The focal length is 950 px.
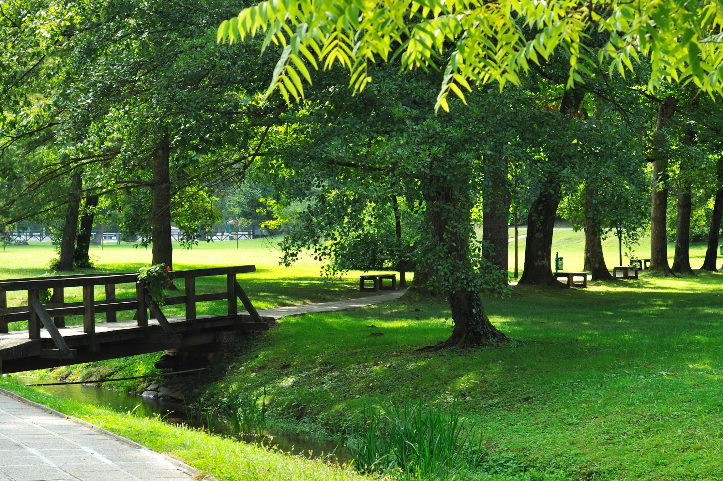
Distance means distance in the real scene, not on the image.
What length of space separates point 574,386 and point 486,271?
220 cm

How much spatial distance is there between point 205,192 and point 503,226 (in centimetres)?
804

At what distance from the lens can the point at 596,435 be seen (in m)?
10.9

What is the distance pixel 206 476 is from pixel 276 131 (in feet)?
32.6

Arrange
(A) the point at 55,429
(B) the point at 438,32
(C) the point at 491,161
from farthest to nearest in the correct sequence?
(C) the point at 491,161, (A) the point at 55,429, (B) the point at 438,32

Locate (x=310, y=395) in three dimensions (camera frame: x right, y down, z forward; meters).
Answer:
(-0.77, 2.38, 14.77)

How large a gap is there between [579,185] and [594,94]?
3.37m

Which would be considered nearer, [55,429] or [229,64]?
[55,429]

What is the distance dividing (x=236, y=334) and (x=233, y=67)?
683 centimetres

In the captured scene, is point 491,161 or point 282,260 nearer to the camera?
point 491,161

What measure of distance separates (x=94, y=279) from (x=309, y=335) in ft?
13.9

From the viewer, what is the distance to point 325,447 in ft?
42.2

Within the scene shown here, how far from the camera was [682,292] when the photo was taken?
25.3 m

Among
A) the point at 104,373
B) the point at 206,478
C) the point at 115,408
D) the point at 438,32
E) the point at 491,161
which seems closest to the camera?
the point at 438,32

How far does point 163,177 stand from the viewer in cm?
2093

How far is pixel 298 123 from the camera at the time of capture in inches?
572

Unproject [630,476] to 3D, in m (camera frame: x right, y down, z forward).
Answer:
(2.79, 2.45, 9.74)

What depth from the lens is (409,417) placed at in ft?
40.1

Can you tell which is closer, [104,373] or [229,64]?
[229,64]

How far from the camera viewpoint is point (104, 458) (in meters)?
8.34

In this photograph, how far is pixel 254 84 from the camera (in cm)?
1406

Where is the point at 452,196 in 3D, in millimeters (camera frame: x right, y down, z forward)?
(1335, -646, 13783)

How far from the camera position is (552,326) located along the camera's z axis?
18.3m
